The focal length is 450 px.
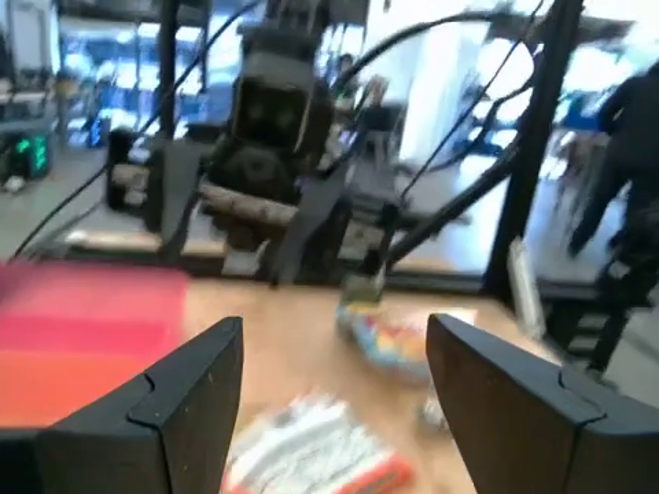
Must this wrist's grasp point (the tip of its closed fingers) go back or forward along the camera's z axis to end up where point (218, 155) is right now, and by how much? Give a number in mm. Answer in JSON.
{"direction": "forward", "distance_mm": 163}

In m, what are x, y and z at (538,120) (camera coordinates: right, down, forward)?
(0.296, -0.181, 0.661)

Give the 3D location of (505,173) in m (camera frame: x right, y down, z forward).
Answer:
(0.260, -0.109, 0.686)

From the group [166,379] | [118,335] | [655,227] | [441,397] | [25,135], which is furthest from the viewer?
[25,135]

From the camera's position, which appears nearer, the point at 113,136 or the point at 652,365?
the point at 113,136

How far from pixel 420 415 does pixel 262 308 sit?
270 mm

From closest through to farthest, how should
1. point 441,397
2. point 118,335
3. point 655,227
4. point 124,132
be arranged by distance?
point 441,397 < point 124,132 < point 118,335 < point 655,227

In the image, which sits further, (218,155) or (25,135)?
(25,135)

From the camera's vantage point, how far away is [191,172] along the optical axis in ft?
0.800

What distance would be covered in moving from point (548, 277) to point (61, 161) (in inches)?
208.53

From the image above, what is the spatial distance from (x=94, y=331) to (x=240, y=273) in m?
0.239

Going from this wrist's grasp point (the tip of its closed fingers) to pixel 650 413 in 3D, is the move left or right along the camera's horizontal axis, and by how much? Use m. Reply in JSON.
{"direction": "right", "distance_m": 0.043}

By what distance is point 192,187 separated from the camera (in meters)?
0.238

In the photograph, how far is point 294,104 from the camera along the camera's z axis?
0.263 meters

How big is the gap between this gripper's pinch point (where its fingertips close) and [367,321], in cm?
39.9

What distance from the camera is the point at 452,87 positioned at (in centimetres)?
404.8

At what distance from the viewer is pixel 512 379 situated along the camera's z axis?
0.073 meters

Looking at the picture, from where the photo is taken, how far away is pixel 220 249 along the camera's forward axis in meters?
0.774

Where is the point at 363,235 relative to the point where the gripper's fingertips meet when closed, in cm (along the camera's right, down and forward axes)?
(2.0, -2.8, 17.5)

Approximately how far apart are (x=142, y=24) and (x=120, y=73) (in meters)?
0.564

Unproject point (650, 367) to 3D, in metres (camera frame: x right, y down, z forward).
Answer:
(1.577, 0.595, 2.321)

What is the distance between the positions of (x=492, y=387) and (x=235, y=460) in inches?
11.54

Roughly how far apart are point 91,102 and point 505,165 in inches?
199.31

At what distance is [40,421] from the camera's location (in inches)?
14.13

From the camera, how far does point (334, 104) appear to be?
29.7cm

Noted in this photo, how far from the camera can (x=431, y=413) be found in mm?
430

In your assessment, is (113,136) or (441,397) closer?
(441,397)
